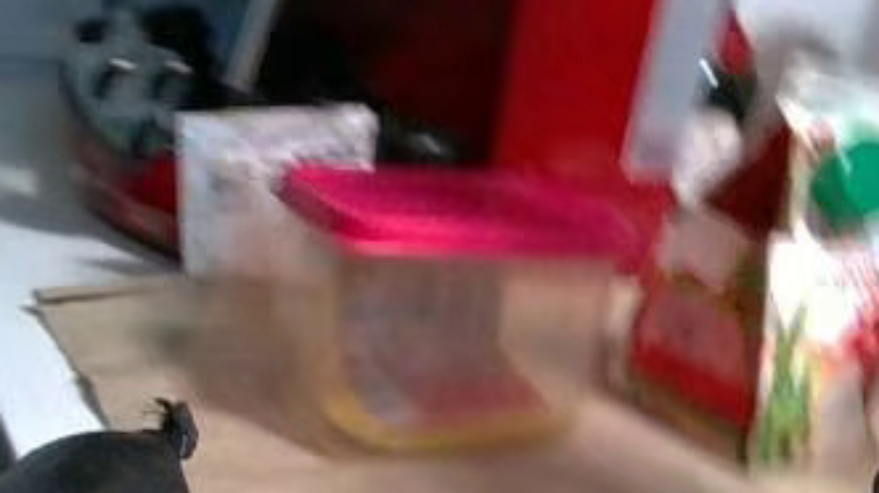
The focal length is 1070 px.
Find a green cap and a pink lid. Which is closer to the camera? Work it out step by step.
Green cap: pixel (859, 178), depth ≈ 30.6 cm
Pink lid: pixel (395, 210), depth ≈ 26.3 cm
Compare the depths: 26.3 < 30.6
Closer to the camera: pink lid
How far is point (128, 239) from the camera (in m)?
0.426
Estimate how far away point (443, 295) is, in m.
0.271
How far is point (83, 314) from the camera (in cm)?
33.5
